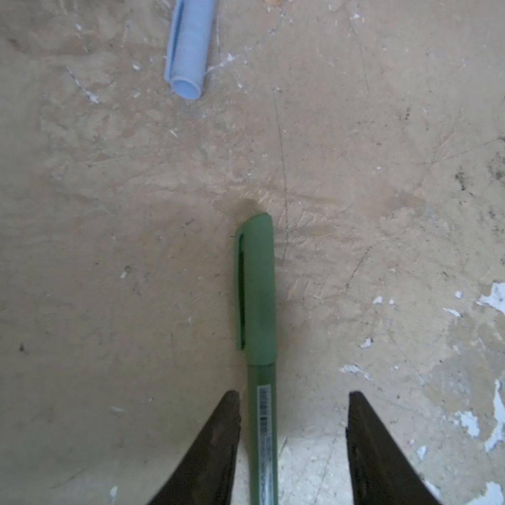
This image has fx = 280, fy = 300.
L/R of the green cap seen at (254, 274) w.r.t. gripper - Left.
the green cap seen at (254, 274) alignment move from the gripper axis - 1 centimetre left; 3 centimetres up.
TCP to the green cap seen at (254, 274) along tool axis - 4 centimetres.
